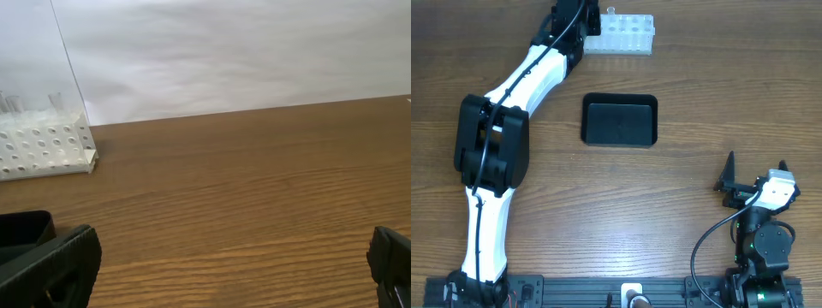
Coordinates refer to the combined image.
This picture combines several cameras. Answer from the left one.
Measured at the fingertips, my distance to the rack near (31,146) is 44.1 centimeters.
